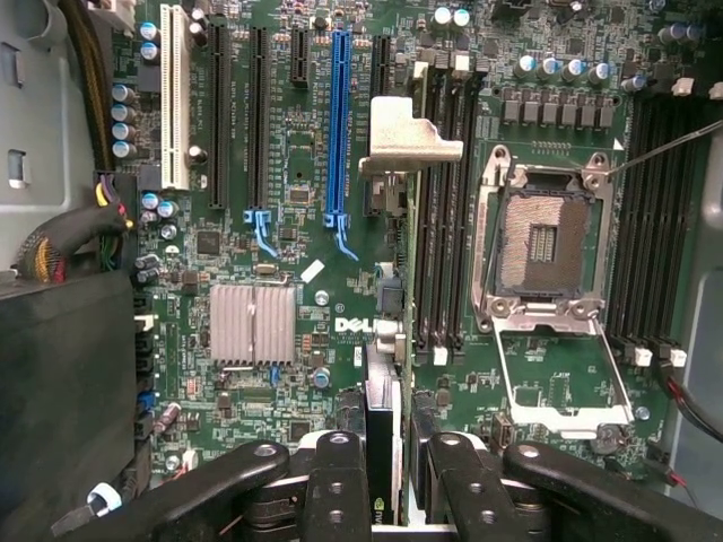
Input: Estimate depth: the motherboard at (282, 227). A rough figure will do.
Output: approx. 24 cm
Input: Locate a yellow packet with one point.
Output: The camera can't see the yellow packet from here.
